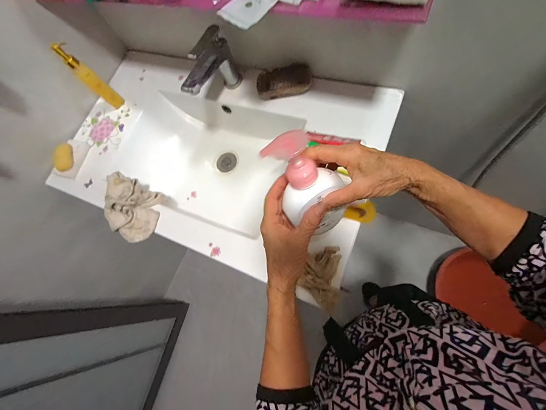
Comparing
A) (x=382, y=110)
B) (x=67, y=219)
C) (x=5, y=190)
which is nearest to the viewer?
(x=382, y=110)

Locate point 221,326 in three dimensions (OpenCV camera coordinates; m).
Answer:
(-0.273, 0.640, 1.347)

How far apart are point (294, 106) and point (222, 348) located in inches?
49.26

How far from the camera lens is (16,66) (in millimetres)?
594

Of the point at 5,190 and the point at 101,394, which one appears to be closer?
the point at 5,190

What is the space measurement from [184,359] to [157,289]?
361 millimetres

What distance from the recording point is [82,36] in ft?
2.182

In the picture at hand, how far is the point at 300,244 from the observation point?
0.297 m

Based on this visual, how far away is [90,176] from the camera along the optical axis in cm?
66.7

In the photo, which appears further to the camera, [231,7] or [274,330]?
[231,7]

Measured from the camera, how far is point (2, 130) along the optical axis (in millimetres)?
610

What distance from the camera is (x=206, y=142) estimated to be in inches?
29.86

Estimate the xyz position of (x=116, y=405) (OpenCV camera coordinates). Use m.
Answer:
(-0.670, 0.856, 1.089)

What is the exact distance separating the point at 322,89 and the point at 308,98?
39 mm

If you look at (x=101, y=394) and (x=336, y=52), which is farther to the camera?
(x=101, y=394)

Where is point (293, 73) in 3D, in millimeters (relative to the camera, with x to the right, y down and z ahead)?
(45, -287, 556)

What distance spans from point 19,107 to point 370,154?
828 mm

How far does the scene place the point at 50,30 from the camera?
0.614 metres

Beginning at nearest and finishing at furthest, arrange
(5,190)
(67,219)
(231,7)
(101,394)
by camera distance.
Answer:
1. (231,7)
2. (5,190)
3. (67,219)
4. (101,394)

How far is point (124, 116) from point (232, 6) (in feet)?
1.618

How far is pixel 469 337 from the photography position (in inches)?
10.28

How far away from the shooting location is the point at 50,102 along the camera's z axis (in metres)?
0.677

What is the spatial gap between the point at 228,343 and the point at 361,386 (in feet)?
3.997
